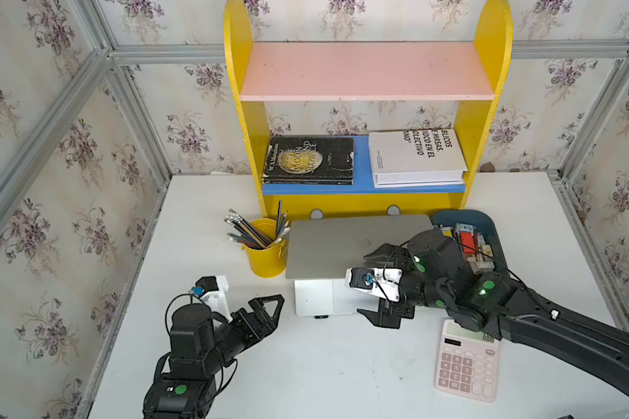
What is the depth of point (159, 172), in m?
1.215
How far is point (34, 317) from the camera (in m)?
0.762
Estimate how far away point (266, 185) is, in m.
1.000
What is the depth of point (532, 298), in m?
0.547
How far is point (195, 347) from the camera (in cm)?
60.6
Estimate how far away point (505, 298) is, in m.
0.560
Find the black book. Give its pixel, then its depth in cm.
(329, 161), 103.6 cm
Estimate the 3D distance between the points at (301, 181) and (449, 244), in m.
0.490
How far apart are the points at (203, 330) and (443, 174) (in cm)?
63.7
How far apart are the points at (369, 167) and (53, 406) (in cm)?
80.5
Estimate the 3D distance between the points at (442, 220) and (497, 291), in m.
0.481
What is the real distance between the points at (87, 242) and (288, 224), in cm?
43.7
